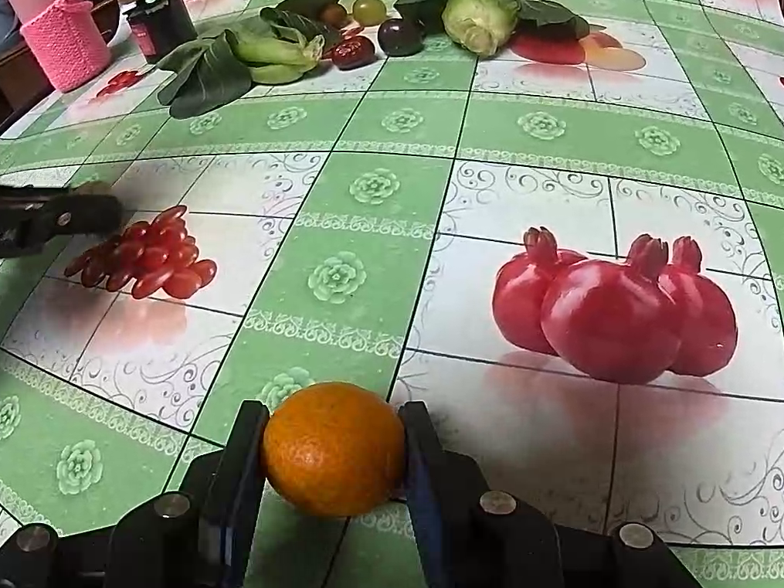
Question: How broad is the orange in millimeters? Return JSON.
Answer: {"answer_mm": 32}

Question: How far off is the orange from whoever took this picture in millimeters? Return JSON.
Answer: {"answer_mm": 97}

